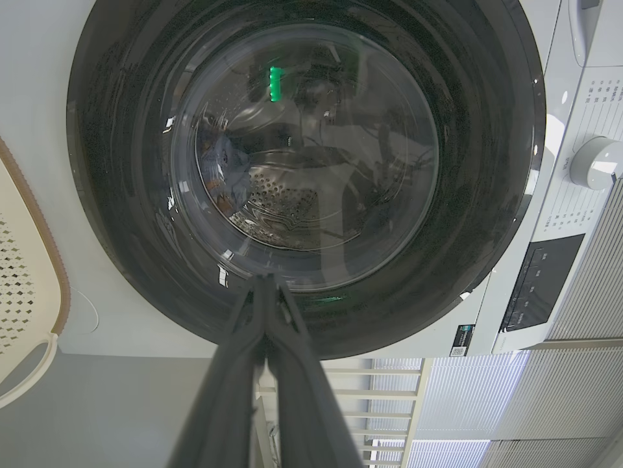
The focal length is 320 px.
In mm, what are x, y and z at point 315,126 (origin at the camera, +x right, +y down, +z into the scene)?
(3, -116, 340)

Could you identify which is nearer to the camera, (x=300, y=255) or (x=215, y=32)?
(x=215, y=32)

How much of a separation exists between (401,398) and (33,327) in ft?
4.437

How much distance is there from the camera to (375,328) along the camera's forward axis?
0.397 metres

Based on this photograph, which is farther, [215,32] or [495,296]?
[495,296]

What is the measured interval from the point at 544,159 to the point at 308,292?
28.9 cm

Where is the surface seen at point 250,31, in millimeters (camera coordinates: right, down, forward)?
(-56, -188, 281)

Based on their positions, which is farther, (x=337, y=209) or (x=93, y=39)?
(x=337, y=209)

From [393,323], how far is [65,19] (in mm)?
474

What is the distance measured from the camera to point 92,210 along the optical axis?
31.4cm

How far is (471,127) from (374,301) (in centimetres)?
21.2

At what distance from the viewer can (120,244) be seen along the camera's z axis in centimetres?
33.1

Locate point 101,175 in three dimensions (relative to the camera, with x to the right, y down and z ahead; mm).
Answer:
(-219, -61, 303)

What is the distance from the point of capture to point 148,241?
1.110 ft

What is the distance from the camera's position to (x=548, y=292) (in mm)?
442

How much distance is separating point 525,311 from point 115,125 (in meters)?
0.545

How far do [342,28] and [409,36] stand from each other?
60 mm

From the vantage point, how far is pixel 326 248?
39.9 centimetres

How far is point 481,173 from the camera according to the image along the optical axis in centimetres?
32.7

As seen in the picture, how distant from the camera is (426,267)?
37.2 cm

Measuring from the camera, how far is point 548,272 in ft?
1.399
